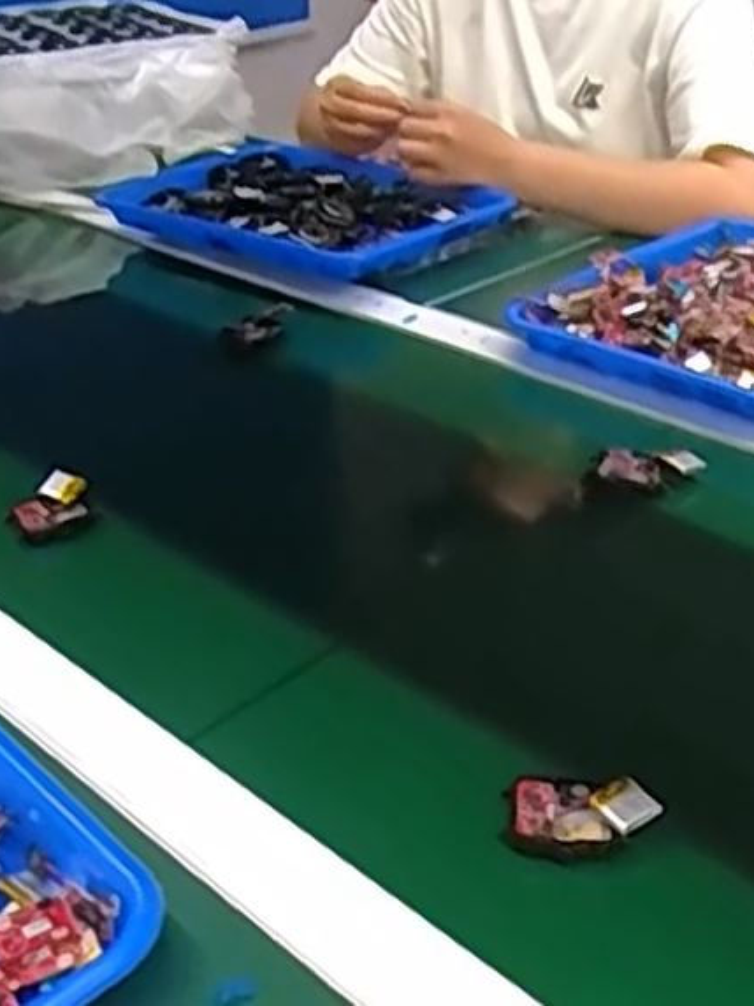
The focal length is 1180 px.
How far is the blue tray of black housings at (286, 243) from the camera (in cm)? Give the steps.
Edge pixels: (96, 193), (518, 208)
Real span ≈ 40.1 cm
Span in pixels = √((518 - 96)² + (208 - 193)²) = 422 px
Depth = focal length × real span / span in pixels = 1180 × 40.1 / 422 = 112.1 cm
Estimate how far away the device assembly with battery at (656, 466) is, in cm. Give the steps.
Edge pixels: (593, 467), (705, 469)
Real span ≈ 6.7 cm
Span in pixels = √((705 - 593)² + (469 - 467)²) = 112 px
Depth = focal length × real span / span in pixels = 1180 × 6.7 / 112 = 70.6 cm
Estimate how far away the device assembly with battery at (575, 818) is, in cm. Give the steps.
Edge pixels: (509, 812), (665, 812)
Real span ≈ 6.2 cm
Span in pixels = 665 - 509 = 156 px
Depth = focal length × real span / span in pixels = 1180 × 6.2 / 156 = 46.9 cm
